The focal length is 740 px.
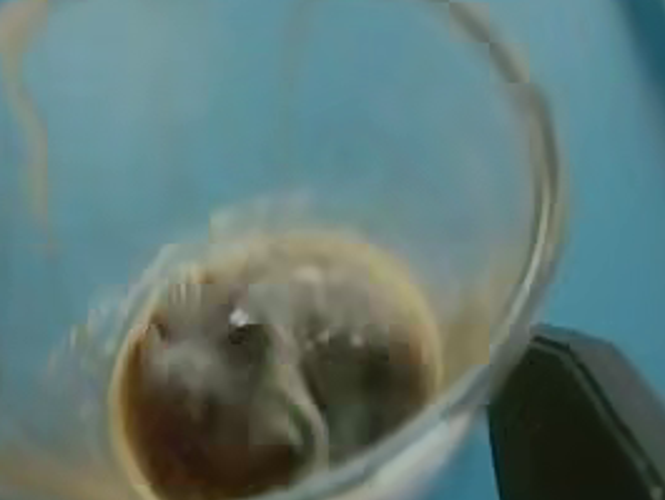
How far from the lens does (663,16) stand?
186 mm

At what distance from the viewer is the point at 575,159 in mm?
178

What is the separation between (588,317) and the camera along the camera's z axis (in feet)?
0.519

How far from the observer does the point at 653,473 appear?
0.268 feet

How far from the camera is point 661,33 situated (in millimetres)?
186

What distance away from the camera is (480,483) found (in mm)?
142

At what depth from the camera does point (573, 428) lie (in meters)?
0.096

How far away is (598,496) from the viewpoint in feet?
0.290

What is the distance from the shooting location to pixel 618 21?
0.195 meters
